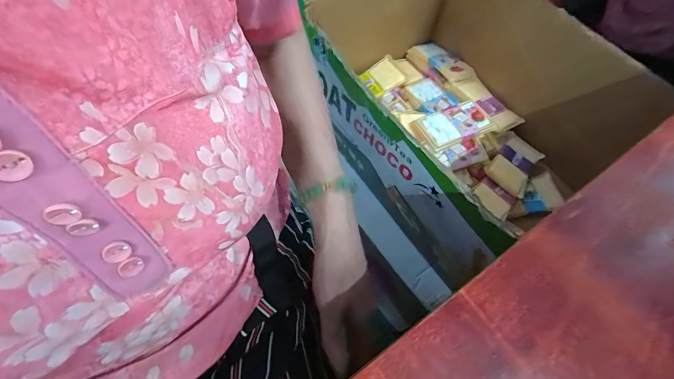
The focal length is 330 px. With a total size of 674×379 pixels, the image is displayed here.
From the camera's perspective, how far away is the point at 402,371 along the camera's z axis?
0.167 metres

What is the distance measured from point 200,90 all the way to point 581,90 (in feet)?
2.158

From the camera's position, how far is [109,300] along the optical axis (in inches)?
7.24

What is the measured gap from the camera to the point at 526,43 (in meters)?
0.648

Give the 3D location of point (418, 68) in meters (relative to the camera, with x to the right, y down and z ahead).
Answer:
(0.181, -0.269, 0.742)

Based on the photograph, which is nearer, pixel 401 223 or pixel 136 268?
pixel 136 268

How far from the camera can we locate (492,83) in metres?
0.759

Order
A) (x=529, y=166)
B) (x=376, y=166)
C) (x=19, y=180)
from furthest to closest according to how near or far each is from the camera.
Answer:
(x=529, y=166) → (x=376, y=166) → (x=19, y=180)

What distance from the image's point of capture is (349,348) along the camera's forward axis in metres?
0.280

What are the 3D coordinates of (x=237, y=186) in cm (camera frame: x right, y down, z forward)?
(-6.2, -0.2, 20.6)

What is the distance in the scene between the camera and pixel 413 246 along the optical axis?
0.598 m

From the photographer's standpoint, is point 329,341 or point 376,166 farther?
point 376,166

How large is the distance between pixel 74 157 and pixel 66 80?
3.1 centimetres

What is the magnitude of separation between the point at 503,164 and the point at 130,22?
2.004ft

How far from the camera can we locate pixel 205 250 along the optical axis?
208 millimetres

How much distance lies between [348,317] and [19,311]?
0.211 meters

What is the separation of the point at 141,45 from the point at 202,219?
0.092m

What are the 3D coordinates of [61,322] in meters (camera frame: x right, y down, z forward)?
(-0.139, 0.067, 0.168)

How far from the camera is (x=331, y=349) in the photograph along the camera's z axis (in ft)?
0.919

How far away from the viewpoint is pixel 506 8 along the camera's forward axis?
65.4 cm

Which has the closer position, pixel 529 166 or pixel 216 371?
pixel 216 371

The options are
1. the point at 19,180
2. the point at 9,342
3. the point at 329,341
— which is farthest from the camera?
the point at 329,341

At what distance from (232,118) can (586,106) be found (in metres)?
0.632
